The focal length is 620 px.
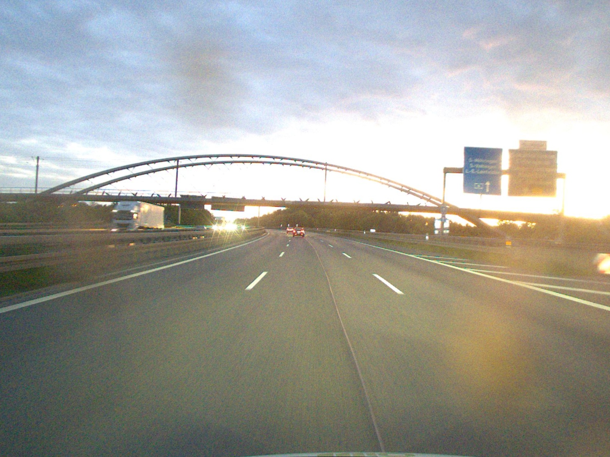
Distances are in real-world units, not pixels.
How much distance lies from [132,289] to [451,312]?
311 inches

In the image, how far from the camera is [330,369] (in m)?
6.73

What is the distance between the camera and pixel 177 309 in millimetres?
11628

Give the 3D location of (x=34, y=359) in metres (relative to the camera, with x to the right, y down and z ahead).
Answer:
(-3.13, 1.44, 7.28)

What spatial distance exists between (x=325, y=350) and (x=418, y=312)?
157 inches

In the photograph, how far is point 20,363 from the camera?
7167 millimetres

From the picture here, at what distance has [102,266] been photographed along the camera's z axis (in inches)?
904

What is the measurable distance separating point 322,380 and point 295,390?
0.42m

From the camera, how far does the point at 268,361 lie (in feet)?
23.4

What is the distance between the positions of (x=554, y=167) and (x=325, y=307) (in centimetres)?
5716

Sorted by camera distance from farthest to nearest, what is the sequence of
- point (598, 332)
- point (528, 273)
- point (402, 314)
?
1. point (528, 273)
2. point (402, 314)
3. point (598, 332)

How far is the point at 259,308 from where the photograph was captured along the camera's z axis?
38.8ft

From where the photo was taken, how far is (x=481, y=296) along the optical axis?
14.1 metres

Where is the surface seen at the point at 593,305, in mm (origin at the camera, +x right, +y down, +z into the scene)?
(5930, 1514, 12430)

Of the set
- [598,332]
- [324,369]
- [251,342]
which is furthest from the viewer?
[598,332]

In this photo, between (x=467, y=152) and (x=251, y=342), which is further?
(x=467, y=152)

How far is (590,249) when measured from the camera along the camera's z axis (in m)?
21.9

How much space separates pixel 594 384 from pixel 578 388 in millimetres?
300

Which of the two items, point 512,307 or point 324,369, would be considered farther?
point 512,307

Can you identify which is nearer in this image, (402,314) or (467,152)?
(402,314)

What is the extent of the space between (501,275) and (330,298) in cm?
911

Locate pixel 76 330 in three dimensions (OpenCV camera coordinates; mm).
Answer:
(-3336, 1429, 9179)

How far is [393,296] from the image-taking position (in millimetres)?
13959
